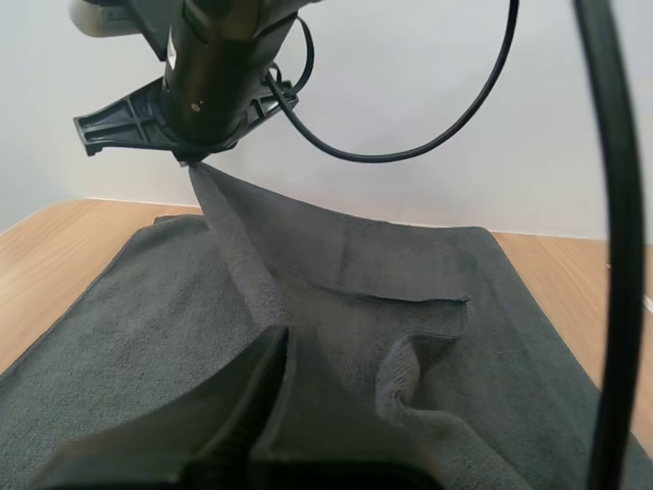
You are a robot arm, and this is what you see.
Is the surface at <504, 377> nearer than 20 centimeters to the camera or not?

Nope.

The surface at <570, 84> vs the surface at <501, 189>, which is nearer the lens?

The surface at <570, 84>.

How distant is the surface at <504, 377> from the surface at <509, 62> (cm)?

29.8 centimeters.

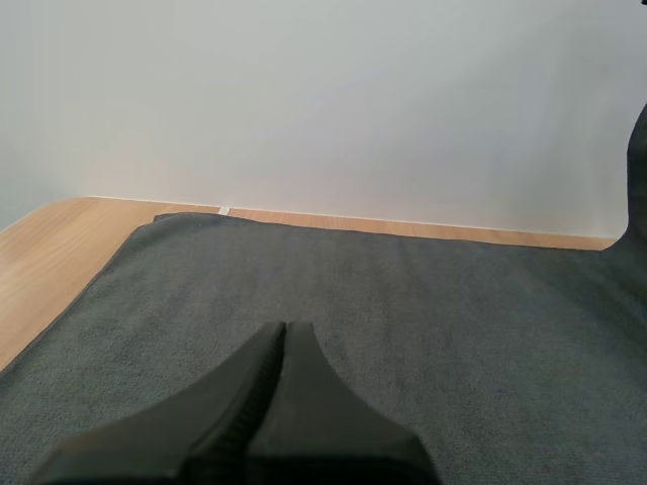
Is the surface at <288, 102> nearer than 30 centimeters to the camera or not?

Nope.

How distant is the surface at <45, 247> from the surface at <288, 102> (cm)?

29.0 centimeters.

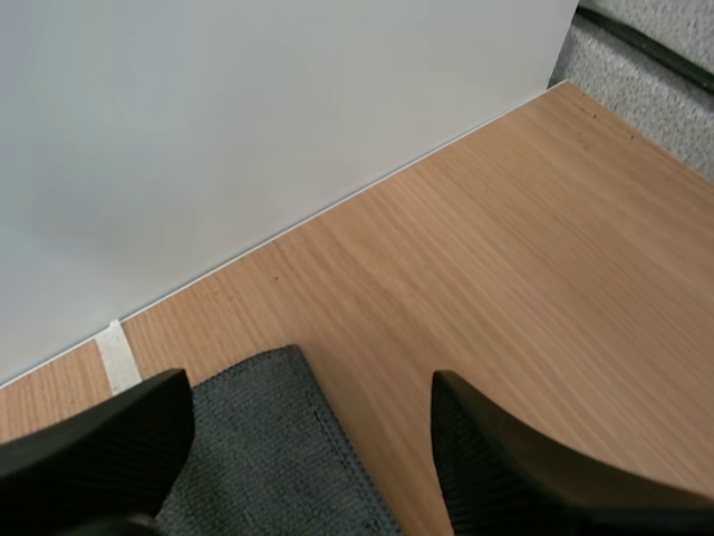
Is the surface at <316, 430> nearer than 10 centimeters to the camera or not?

Nope.

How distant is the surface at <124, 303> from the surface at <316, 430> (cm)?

9.5 centimeters.

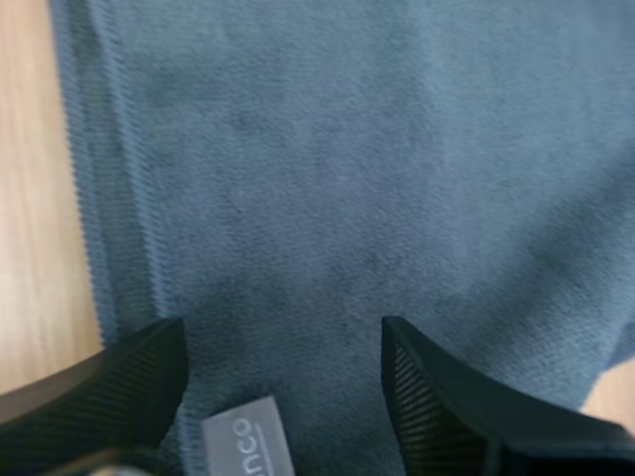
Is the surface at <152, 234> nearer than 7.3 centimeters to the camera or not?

Nope.

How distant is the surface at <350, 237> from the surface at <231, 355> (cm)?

6.4 centimeters.

